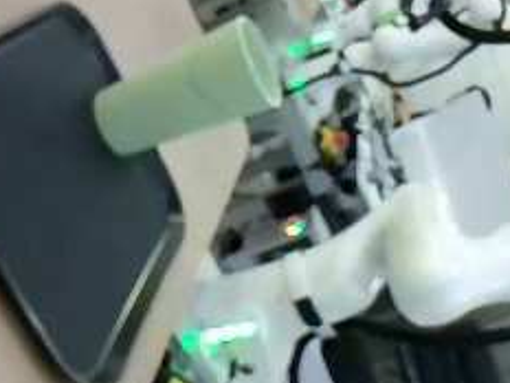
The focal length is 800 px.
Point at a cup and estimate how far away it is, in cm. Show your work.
Location: (220, 82)
Edges: (170, 60), (204, 129)
Size in the image = √((204 - 170)² + (129 - 60)²) = 77 px
Real size ≈ 6.9 cm
Depth = focal length × real size / size in the image = 800 × 6.9 / 77 = 71.7 cm
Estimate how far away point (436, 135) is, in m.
2.678
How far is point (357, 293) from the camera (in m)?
1.089
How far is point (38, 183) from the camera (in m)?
0.602
